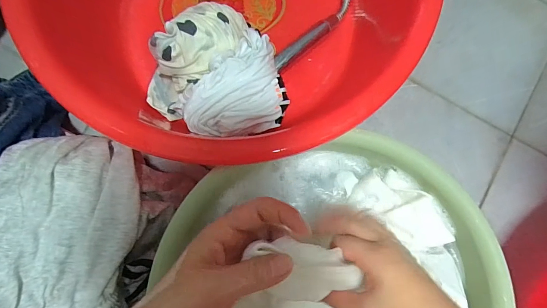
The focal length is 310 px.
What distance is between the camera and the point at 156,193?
41.2 cm

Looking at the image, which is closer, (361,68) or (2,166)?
(2,166)

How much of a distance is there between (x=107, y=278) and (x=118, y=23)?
37.2 centimetres

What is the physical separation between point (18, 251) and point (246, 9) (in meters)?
0.45

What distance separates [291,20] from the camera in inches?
20.79

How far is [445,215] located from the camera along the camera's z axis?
376 millimetres

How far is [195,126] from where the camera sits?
1.319 ft

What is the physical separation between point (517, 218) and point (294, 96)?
0.41m

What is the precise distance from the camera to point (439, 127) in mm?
512

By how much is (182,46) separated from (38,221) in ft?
0.84

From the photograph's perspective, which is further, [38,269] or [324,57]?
[324,57]

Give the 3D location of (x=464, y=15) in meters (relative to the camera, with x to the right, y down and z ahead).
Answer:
(0.326, -0.236, 0.536)

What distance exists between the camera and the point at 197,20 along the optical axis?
1.309 feet

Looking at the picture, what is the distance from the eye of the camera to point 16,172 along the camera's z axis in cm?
35.5

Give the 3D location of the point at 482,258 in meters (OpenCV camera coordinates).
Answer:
(0.236, 0.118, 0.354)

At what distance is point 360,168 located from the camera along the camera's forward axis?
39.5 centimetres

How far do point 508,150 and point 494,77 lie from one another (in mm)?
125

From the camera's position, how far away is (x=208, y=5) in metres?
0.42

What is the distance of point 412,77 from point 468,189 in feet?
0.66

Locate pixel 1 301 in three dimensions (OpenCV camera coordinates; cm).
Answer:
(-27.7, 14.9, 31.8)
